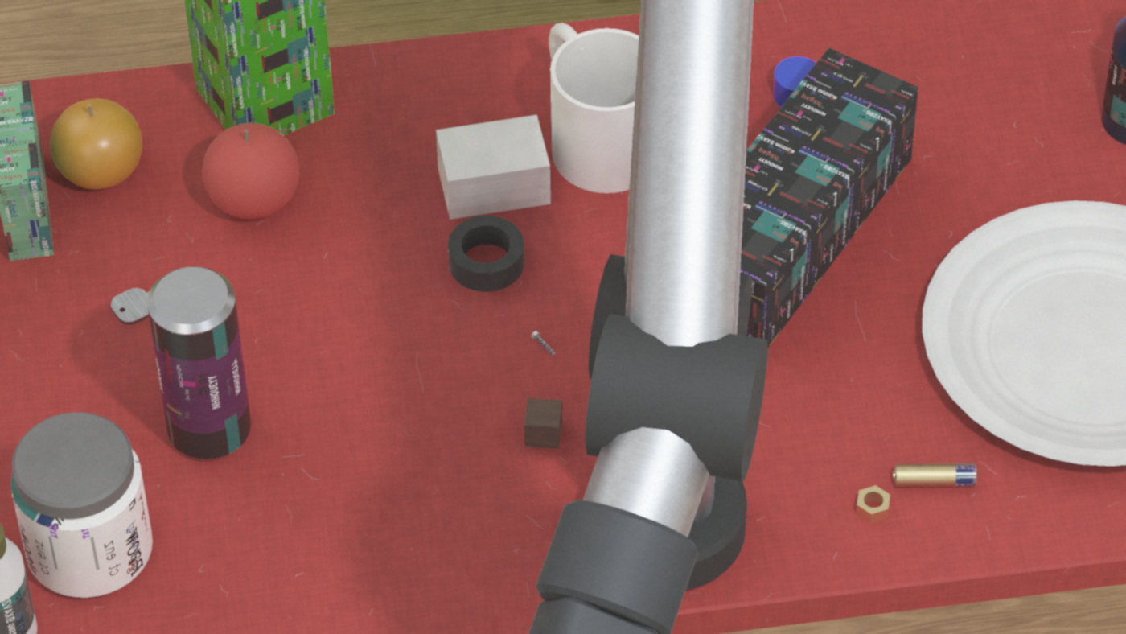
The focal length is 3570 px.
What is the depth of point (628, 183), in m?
2.376
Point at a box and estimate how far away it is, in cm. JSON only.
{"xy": [819, 179], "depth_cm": 228.7}
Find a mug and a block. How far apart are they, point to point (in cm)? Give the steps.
Mug: at (593, 105), depth: about 241.5 cm
Block: at (543, 423), depth: about 223.0 cm
Offset across the image: about 21.2 cm
Depth offset = 241.5 - 223.0 = 18.5 cm
Total distance = sqrt(offset across the image^2 + depth offset^2) = sqrt(21.2^2 + 18.5^2) = 28.1 cm
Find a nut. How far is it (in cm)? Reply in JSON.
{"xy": [874, 496], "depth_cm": 221.2}
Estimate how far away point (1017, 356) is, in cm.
228.2
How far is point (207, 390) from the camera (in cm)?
218.3
